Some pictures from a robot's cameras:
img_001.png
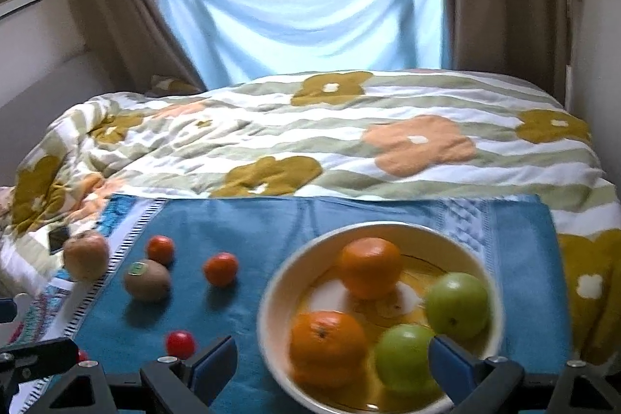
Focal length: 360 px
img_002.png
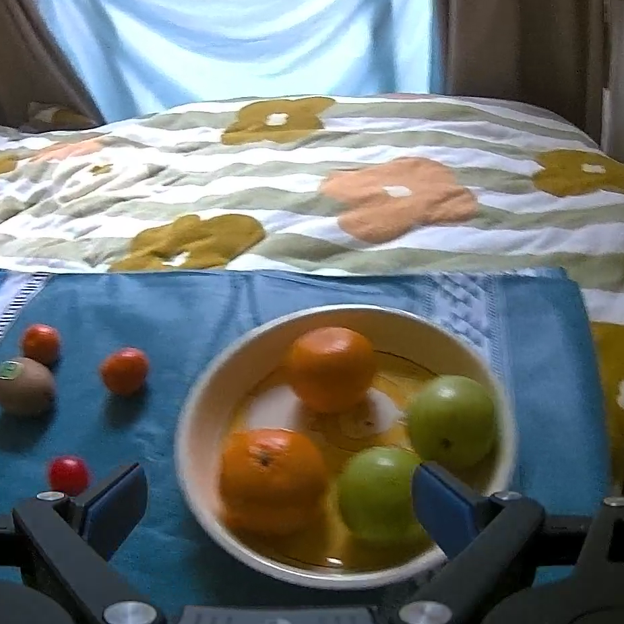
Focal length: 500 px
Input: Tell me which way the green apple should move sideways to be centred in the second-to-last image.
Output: left
